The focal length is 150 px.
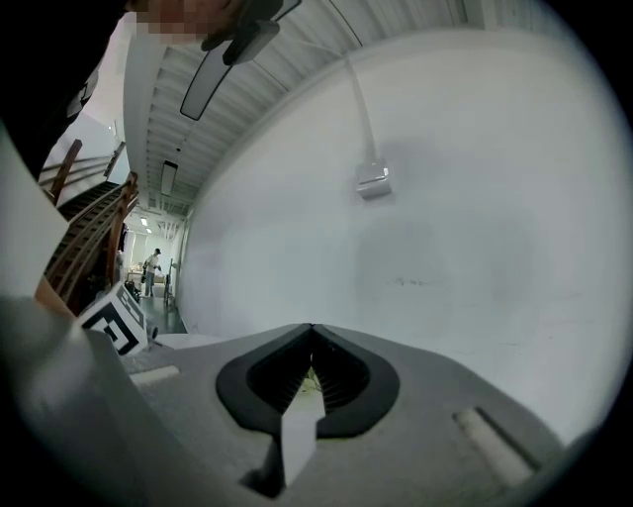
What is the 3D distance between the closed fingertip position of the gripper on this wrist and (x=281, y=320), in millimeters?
461

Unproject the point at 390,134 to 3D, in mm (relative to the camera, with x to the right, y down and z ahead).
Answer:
(230, -355, 359)

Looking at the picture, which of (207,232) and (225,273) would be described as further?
(207,232)

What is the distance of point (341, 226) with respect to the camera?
421 millimetres

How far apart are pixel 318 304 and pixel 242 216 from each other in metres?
0.697

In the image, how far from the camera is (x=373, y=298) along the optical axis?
0.338 m

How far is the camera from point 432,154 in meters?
0.284

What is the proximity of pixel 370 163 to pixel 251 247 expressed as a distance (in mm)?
616

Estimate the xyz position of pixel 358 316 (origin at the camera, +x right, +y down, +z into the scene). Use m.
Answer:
(0.110, 0.165, 0.350)

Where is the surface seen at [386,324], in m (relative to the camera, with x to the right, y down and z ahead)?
(0.166, 0.171, 0.307)

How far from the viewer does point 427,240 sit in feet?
0.929

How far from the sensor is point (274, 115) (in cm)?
89.7

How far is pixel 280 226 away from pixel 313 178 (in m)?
0.224

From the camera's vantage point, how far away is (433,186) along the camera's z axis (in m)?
0.282

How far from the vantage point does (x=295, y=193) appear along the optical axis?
0.565m

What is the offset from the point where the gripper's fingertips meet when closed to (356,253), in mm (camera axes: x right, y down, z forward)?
(117, -44, 276)

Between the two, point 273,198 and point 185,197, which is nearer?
point 273,198

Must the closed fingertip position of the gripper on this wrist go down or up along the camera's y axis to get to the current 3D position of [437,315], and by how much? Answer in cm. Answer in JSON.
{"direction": "down", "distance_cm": 8.2}

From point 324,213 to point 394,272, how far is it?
0.269 meters

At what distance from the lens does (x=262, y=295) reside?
0.596 metres

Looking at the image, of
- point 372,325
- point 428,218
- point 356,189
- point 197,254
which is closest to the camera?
point 428,218

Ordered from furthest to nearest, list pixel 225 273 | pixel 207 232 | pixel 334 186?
pixel 207 232
pixel 225 273
pixel 334 186

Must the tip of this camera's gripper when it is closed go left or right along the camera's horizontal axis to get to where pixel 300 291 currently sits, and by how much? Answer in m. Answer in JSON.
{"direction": "left", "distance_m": 0.040}

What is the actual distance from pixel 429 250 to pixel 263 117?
1585 mm

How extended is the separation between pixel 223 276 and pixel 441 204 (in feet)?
3.674

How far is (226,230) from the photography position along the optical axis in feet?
3.146

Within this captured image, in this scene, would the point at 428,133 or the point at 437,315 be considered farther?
the point at 428,133
